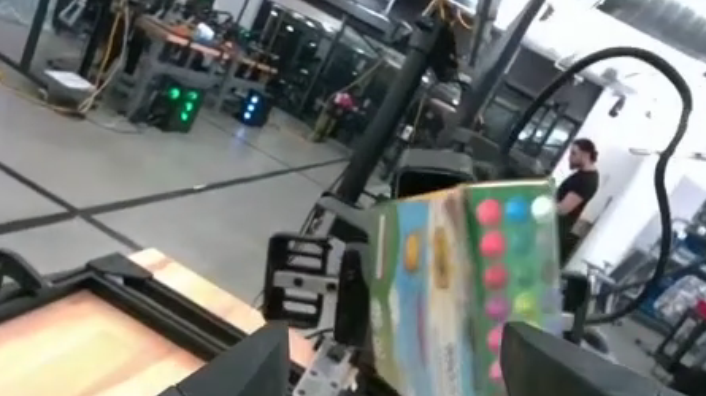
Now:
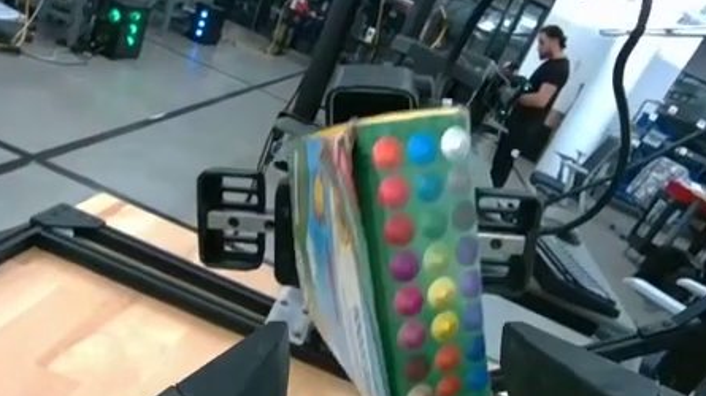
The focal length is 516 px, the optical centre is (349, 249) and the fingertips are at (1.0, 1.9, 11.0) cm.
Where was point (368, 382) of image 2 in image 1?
out of view
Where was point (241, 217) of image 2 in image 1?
[306, 278]
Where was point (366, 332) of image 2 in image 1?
[461, 367]
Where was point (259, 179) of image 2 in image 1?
[324, 245]
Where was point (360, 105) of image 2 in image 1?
[425, 183]
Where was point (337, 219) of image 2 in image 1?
[435, 267]
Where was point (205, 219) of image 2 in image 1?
[271, 277]
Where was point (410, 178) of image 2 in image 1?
[506, 234]
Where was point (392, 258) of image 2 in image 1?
[488, 301]
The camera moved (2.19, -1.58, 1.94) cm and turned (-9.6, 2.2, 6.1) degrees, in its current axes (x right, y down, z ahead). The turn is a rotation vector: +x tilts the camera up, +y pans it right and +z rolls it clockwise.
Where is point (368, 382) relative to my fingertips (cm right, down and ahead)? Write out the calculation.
In image 1: out of view, so can't triangulate
Depth ≈ 11.8 cm
Right of the camera = (x − centre x) × depth ÷ focal length = (368 − 349) × 11.8 ÷ 516 = 0.4 cm
Down from the camera = (y − centre y) × depth ÷ focal length = (382 − 249) × 11.8 ÷ 516 = 3.0 cm
Offset = (right, down, depth) − fingertips = (0.4, 3.0, 11.8) − (1.0, 1.9, 11.0) = (-0.6, 1.1, 0.8) cm
Between the fingers? maybe
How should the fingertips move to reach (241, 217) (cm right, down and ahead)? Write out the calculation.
In image 1: (306, 278)
Lens distortion: small
Without the rotation = (306, 278) rotated by (9.6, -2.2, -6.1) degrees = (284, 197)
Parallax in x = 284 − 241 = 43 px
Pixels from centre = 284 − 349 = -65 px
Depth = (focal length × move right − pixels from centre × move ahead) ÷ parallax = (516 × 2.19 − (-65) × 1.94) ÷ 43 = (1130.04 − (-126.1)) ÷ 43 = 1256.14 ÷ 43 = 29.2 cm
Right of the camera = (x − centre x) × depth ÷ focal length = (241 − 349) × 29.2 ÷ 516 = -6.1 cm
Down from the camera = (y − centre y) × depth ÷ focal length = (217 − 249) × 29.2 ÷ 516 = -1.8 cm
Offset = (right, down, depth) − fingertips = (-6.1, -1.8, 29.2) − (1.0, 1.9, 11.0) = (-7.1, -3.7, 18.2) cm
Between the fingers? no
